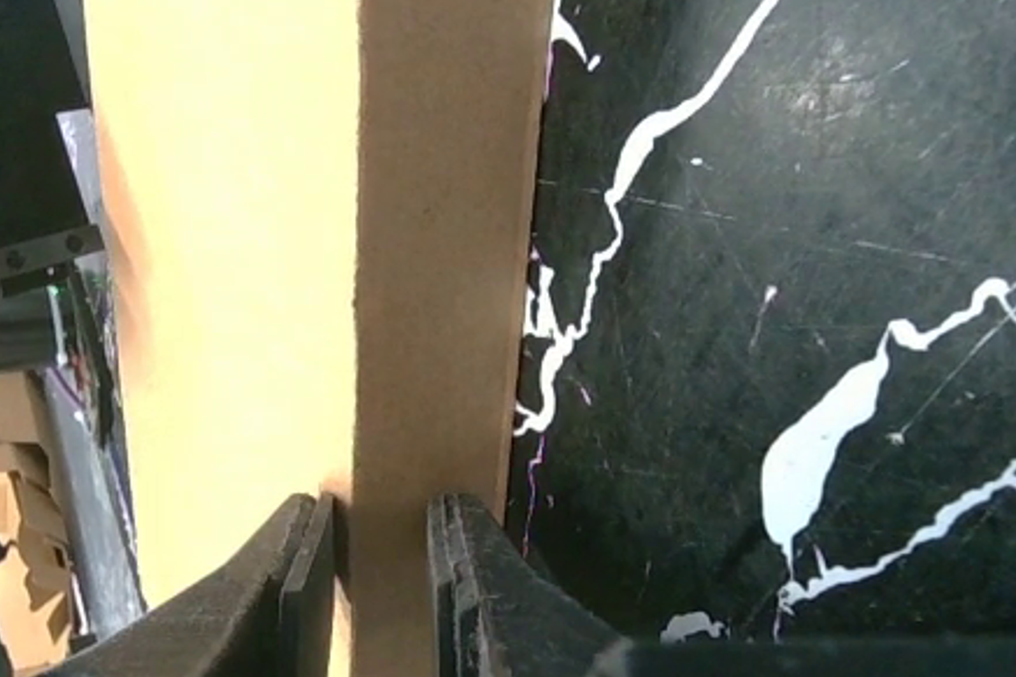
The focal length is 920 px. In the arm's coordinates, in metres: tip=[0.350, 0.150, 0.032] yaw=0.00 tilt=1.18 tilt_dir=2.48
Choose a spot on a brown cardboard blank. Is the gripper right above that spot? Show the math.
Brown cardboard blank: pixel (319, 70)
Going straight down, the gripper lands at: (502, 486)
Error right in the image ≈ 0.005 m (measured in the arm's xy plane; from this camera angle, the point appears left of the landing spot)
Error up in the image ≈ 0.067 m
Image right, in the arm's axes = (cos(yaw), sin(yaw)) = (cos(0.00), sin(0.00)) = (1.000, 0.000)
Image up, in the arm's axes = (-sin(yaw), cos(yaw)) = (0.000, 1.000)
Move = error right × image right + error up × image up = 0.005 × (1.000, 0.000) + 0.067 × (0.000, 1.000) = (0.005, 0.067) m
Goal = tip + move = (0.350, 0.150) + (0.005, 0.067) = (0.355, 0.217) m
Distance to move = √(0.005² + 0.067²) = 0.067 m
Lined up (within 0.02 m)? 0.067 ≥ 0.02, so no
